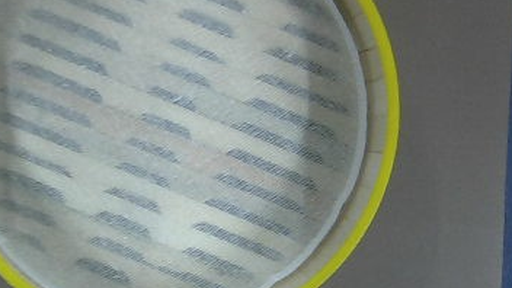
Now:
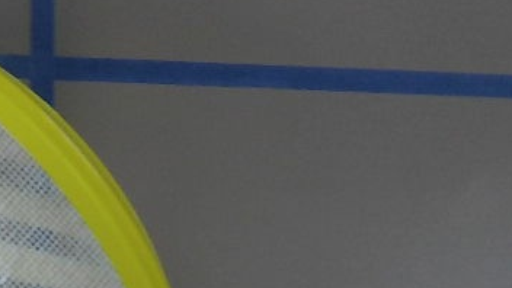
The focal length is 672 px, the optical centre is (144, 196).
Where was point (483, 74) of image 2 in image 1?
out of view
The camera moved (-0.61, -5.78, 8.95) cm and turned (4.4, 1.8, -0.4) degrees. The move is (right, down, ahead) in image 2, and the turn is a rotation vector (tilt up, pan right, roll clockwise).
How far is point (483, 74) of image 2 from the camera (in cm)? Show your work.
Match in image 1: out of view, so can't triangulate
Depth ≈ 28.7 cm
